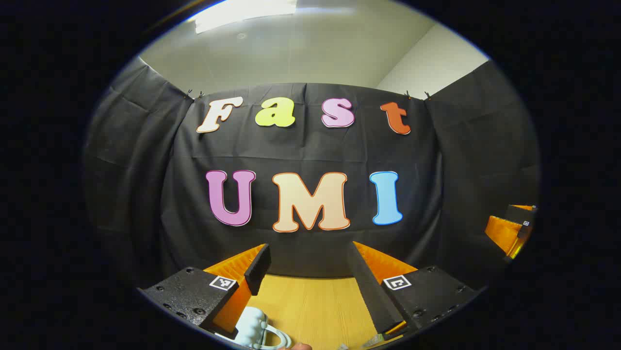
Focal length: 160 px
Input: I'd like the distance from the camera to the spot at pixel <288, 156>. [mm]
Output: around 732 mm
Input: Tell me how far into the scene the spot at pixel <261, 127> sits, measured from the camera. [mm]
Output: around 787 mm
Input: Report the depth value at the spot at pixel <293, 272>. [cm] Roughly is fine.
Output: around 65 cm
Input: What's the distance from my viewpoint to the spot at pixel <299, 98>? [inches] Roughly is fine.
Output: around 34 in
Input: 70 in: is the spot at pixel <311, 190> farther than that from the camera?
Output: nope
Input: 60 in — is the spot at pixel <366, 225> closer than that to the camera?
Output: yep
